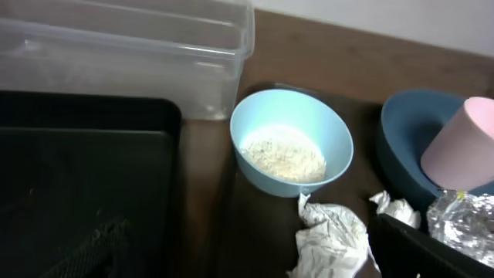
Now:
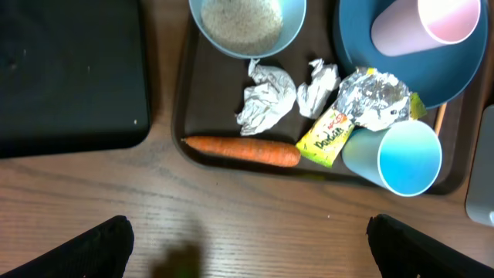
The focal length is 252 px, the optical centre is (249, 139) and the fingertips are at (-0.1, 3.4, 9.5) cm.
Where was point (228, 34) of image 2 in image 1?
[271, 169]
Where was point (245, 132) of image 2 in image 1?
out of view
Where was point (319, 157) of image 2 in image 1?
out of view
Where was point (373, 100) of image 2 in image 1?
[480, 237]
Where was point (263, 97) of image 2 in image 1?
[324, 243]
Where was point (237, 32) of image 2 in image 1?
[280, 167]
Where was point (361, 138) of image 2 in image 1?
out of view
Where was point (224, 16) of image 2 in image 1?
[263, 154]
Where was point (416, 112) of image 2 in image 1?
out of view
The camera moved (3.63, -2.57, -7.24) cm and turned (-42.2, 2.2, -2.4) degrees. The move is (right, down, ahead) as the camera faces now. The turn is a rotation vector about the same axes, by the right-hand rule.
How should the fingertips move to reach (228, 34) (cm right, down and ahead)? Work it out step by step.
Match in image 1: (271, 169)
Lens distortion: small
With the camera's turn undone = (271, 169) rotated by (42.2, -2.2, 2.4) degrees = (268, -39)
Disparity in y = -39 - 34 = -73 px
Pixels from centre = -39 - 139 = -178 px
Depth = (focal length × move down - pixels from centre × move ahead) / disparity = (252 × (-2.57) - (-178) × (-7.24)) / (-73) = (-647.64 - 1288.72) / (-73) = -1936.36 / (-73) = 26.5 cm
Right of the camera ≈ -2.1 cm
Down from the camera ≈ -11.2 cm
Offset = (right, down, depth) - fingertips = (-2.1, -11.2, 26.5) - (-0.1, 3.4, 9.5) = (-2.0, -14.6, 17.0) cm
Is that point where the fingertips would close? no
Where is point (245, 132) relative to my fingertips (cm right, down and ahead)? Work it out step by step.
Match in image 1: out of view, so can't triangulate
Depth by eye ≈ 28.2 cm
Right of the camera = (x - centre x) × depth / focal length = (245 - 249) × 28.2 / 252 = -0.4 cm
Down from the camera = (y - centre y) × depth / focal length = (132 - 139) × 28.2 / 252 = -0.8 cm
Offset = (right, down, depth) - fingertips = (-0.4, -0.8, 28.2) - (-0.1, 3.4, 9.5) = (-0.3, -4.2, 18.7) cm
Is that point where the fingertips would close? no
